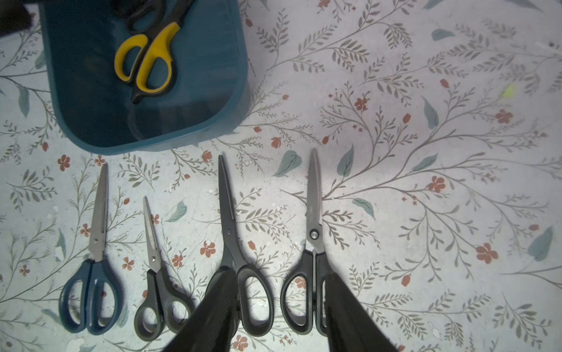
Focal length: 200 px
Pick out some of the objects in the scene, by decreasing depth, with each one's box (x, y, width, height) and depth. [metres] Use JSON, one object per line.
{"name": "yellow and black scissors", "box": [114, 0, 81, 104], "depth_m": 0.226}
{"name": "blue plastic bin", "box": [40, 0, 210, 155], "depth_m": 0.223}
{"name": "blue-handled scissors", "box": [59, 164, 64, 171], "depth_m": 0.214}
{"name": "black scissors", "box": [134, 197, 60, 144], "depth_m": 0.210}
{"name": "black scissors", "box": [207, 155, 67, 182], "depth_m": 0.204}
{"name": "black scissors", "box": [280, 149, 53, 187], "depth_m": 0.200}

